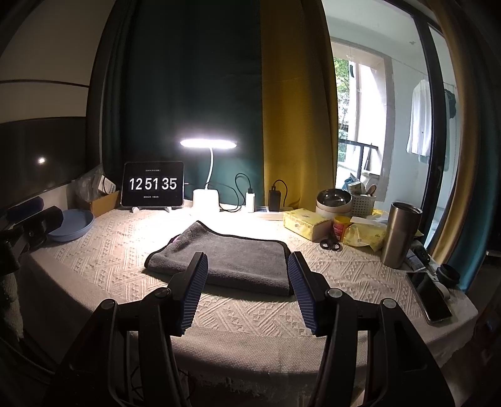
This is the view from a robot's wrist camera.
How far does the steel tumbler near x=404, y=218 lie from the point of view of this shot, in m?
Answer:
0.331 m
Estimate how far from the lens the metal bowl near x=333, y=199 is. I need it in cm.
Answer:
59.9 cm
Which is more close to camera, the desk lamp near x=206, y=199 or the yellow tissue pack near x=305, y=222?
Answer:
the yellow tissue pack
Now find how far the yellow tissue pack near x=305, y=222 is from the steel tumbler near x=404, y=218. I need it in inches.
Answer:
10.7 in
